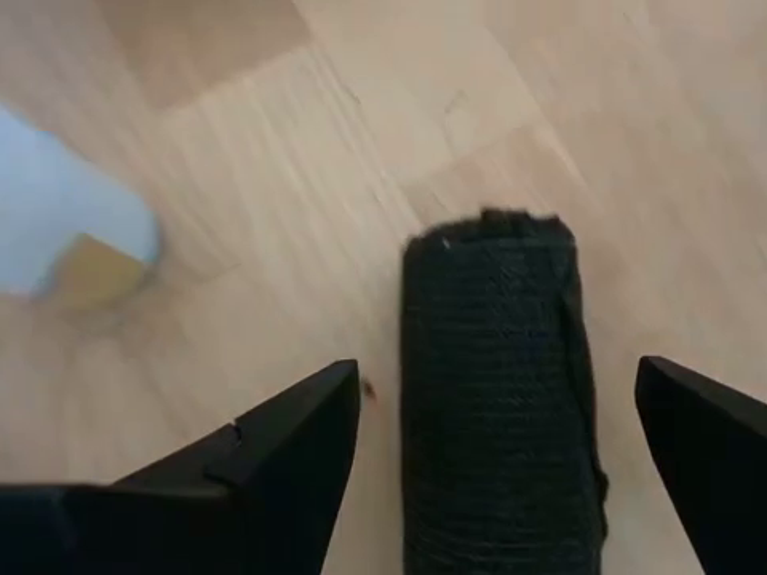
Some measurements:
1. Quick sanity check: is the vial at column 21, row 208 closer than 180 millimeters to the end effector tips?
yes
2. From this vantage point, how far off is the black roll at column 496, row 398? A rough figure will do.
110 millimeters
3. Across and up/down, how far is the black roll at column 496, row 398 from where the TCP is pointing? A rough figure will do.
left: 0 millimeters, down: 3 millimeters
